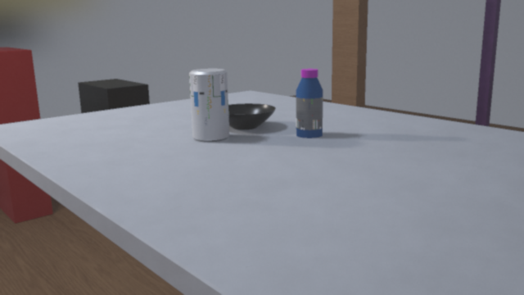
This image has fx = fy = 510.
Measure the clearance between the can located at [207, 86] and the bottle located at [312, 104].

Approximately 12 cm.

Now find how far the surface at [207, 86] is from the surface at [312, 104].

Approximately 18 cm.

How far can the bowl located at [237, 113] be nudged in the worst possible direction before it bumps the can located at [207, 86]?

Approximately 1 cm.

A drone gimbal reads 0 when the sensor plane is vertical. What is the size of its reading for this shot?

Approximately 14°.

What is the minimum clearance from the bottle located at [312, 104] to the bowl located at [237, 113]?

Approximately 6 cm.

